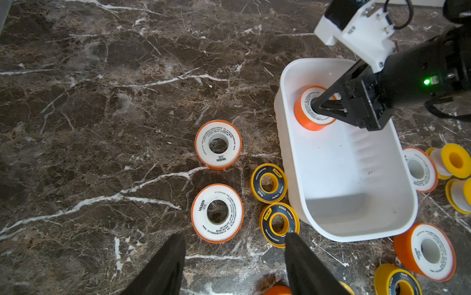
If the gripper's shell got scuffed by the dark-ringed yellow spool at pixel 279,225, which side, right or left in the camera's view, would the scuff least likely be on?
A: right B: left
B
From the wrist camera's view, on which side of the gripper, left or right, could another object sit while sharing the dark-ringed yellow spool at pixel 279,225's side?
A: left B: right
B
